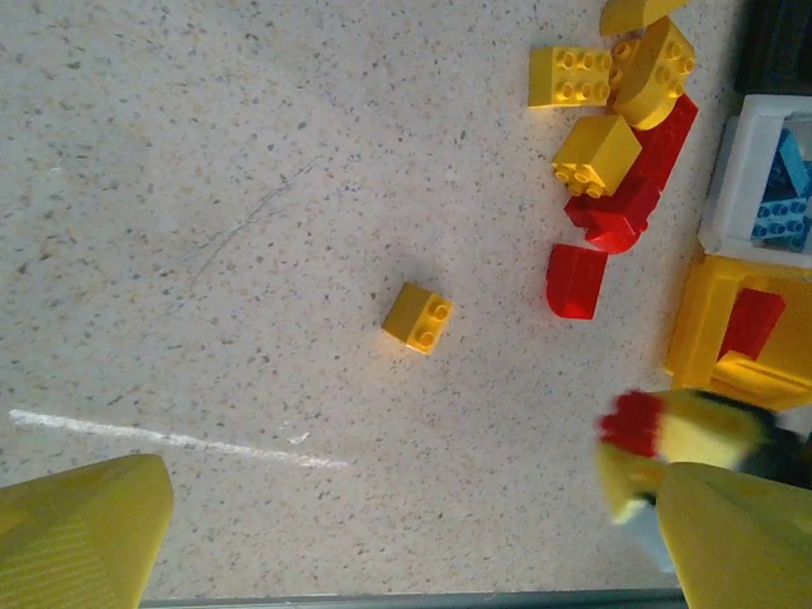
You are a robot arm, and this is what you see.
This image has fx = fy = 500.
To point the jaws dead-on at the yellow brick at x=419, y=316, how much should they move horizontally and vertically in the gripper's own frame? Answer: right: 3 mm, then down: 53 mm
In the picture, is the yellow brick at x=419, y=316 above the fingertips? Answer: yes
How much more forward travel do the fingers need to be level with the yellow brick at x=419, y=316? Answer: roughly 165 mm
